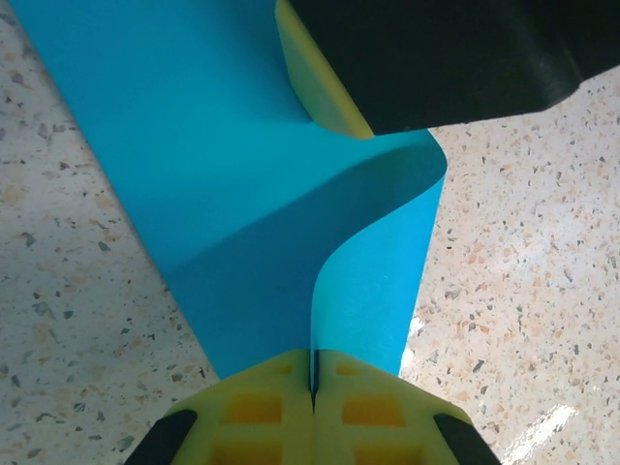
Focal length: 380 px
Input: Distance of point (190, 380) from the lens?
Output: 10.5 centimetres
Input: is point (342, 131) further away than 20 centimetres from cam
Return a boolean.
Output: false
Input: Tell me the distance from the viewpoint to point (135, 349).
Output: 10.1 centimetres
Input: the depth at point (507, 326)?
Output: 14.0 centimetres
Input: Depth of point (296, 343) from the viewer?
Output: 11.3 centimetres
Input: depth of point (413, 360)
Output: 12.7 centimetres
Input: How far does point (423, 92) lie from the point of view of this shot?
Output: 6.9 centimetres
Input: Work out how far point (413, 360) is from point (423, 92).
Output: 9.2 centimetres
